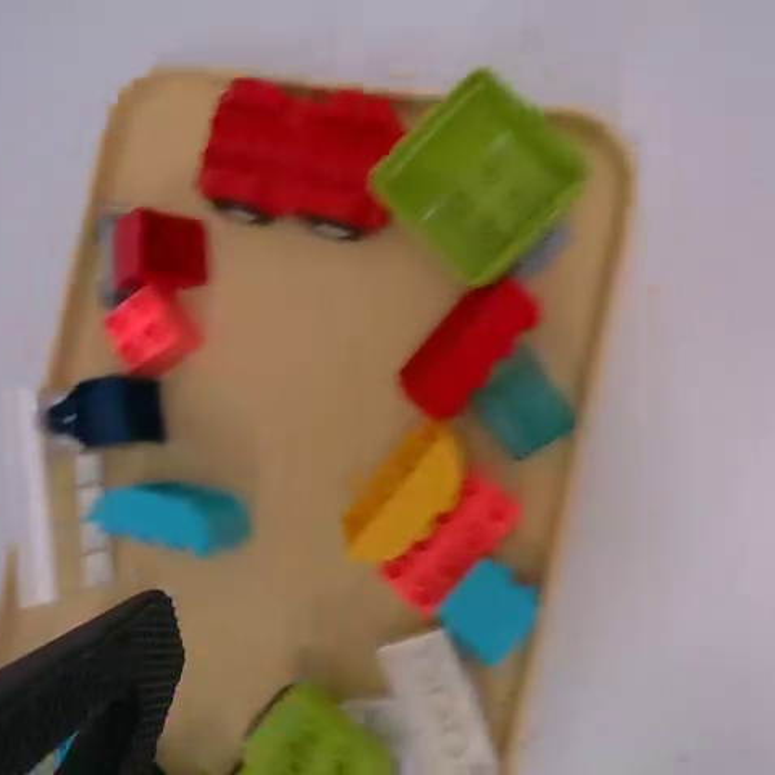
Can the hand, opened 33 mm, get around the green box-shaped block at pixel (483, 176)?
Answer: no
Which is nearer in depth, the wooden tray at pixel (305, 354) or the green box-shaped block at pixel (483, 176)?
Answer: the green box-shaped block
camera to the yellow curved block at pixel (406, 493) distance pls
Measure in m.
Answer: 0.252 m
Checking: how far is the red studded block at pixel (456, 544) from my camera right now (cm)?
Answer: 26.6 cm
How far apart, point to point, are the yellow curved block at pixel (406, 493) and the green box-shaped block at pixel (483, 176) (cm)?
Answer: 13.0 cm
